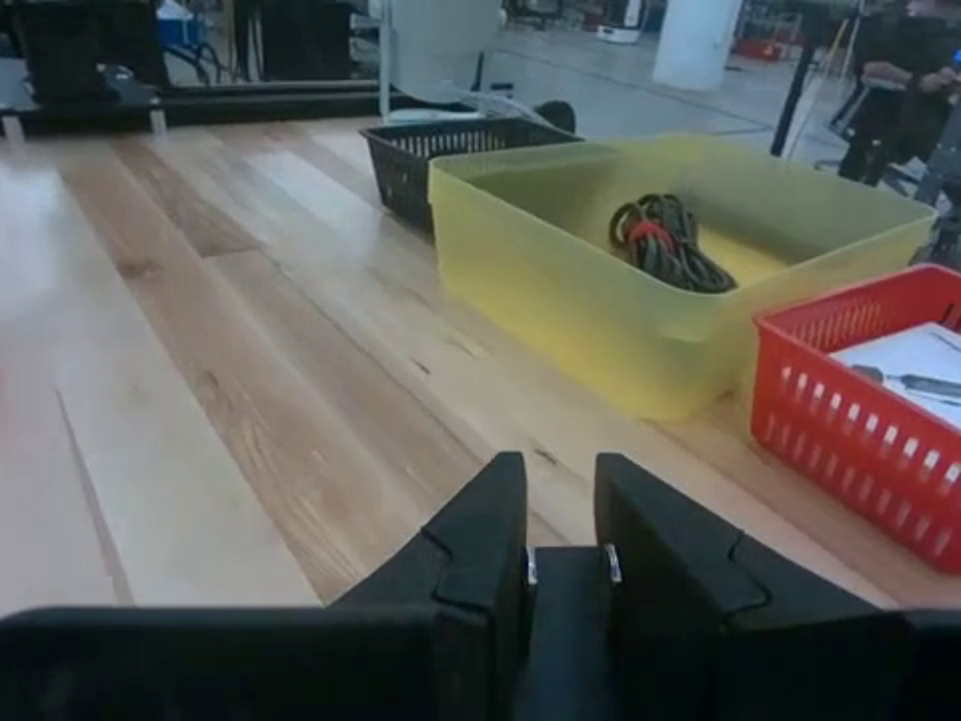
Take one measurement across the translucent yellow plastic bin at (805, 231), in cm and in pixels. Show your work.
Physical size ≈ 25.3 cm
Opposite edges: (459, 294), (908, 256)
Size in pixels = √((908 - 459)² + (294 - 256)²) = 451 px
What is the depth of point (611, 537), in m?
0.093
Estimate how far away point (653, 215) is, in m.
0.447
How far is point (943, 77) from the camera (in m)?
2.856
